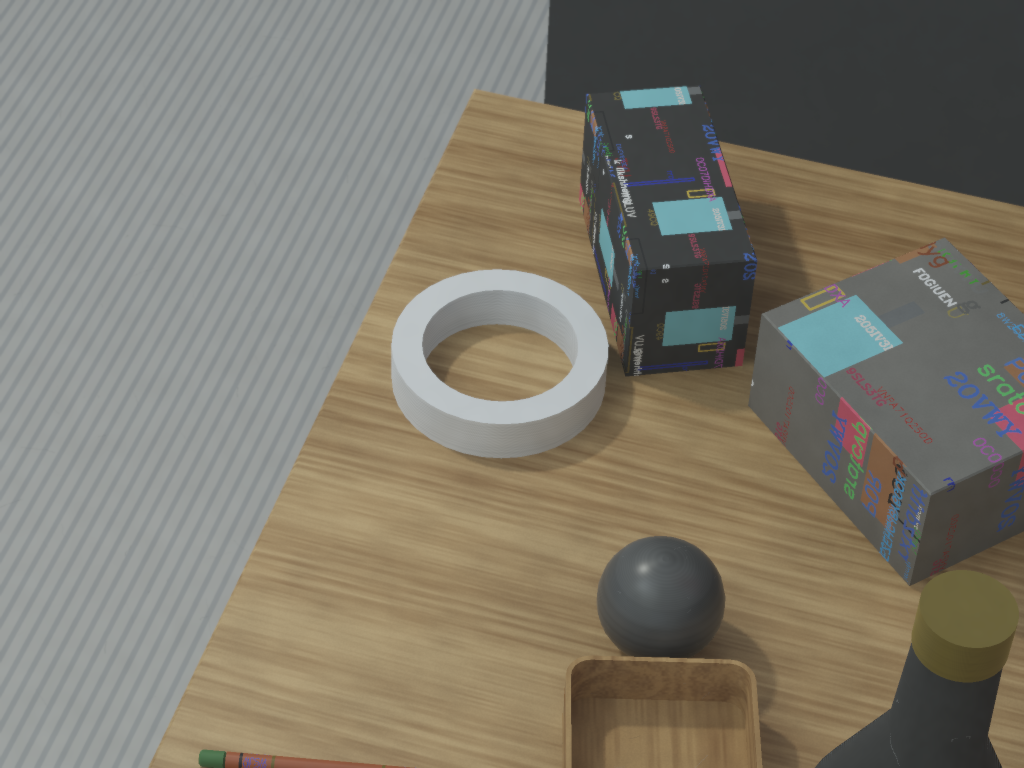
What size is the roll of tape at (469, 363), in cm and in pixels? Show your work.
True size ≈ 10.3 cm
Opposite edges: (392, 363), (606, 363)
Size in the image = 606 - 392 = 214 px
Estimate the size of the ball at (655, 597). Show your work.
True size ≈ 5.5 cm
Opposite edges: (597, 597), (724, 597)
Size in the image = 724 - 597 = 127 px
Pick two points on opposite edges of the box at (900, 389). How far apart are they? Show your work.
True size ≈ 14.4 cm
Opposite edges: (847, 278), (978, 552)
Size in the image = √((978 - 847)² + (552 - 278)²) = 304 px
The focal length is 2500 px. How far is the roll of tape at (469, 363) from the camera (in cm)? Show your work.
Distance = focal length · true size / size in the image = 2500 · 10.3 / 214 = 120.3 cm
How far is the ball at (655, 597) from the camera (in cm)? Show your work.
Distance = focal length · true size / size in the image = 2500 · 5.5 / 127 = 108.3 cm
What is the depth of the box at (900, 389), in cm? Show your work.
Distance = focal length · true size / size in the image = 2500 · 14.4 / 304 = 118.4 cm
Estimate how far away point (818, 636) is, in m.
1.126
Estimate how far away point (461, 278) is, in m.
1.244
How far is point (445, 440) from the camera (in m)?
1.195
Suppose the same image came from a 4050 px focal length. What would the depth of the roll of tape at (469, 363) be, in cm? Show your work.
Distance = focal length · true size / size in the image = 4050 · 10.3 / 214 = 194.9 cm
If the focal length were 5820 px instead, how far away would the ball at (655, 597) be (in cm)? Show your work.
Distance = focal length · true size / size in the image = 5820 · 5.5 / 127 = 252.0 cm
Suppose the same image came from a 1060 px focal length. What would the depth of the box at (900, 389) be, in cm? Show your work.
Distance = focal length · true size / size in the image = 1060 · 14.4 / 304 = 50.2 cm
